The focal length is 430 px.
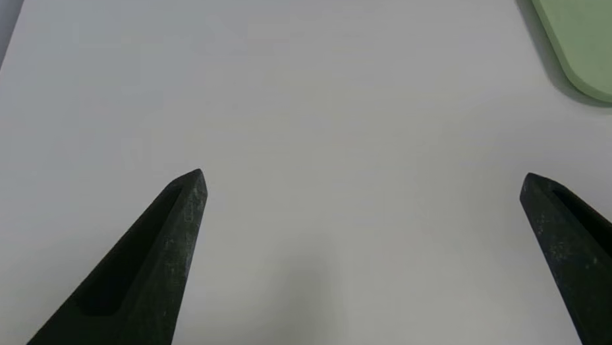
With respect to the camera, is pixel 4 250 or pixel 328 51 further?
pixel 328 51

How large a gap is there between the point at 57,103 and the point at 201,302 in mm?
192

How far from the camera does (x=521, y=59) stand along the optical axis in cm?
32.0

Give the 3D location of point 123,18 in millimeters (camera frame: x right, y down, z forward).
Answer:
(-150, -127, 367)

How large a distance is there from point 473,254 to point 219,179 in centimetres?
16.6

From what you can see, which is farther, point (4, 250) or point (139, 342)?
point (4, 250)

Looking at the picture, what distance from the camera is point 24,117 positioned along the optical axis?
0.319 metres

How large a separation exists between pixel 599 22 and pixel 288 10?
9.85 inches

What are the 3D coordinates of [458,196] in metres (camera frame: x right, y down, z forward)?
(0.097, 0.015, 0.264)

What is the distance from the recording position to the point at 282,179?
0.913 ft

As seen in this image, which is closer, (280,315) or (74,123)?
(280,315)

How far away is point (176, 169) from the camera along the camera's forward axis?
28.8 cm

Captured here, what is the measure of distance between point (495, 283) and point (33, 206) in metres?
0.290

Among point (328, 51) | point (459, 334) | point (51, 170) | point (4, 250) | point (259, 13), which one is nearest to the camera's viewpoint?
point (459, 334)

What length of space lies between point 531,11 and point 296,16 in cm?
19.4

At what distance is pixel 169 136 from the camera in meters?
0.302

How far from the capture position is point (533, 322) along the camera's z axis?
0.726 ft

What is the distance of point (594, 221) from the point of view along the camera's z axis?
91mm

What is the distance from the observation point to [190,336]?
23.1cm

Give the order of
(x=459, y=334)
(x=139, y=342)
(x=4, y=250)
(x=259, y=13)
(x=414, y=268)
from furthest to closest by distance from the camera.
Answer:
(x=259, y=13) > (x=4, y=250) > (x=414, y=268) > (x=459, y=334) > (x=139, y=342)

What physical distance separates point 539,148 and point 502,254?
85 mm

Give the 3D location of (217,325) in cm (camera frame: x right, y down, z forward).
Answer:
(-4.9, 8.5, 23.3)

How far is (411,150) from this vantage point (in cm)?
28.3
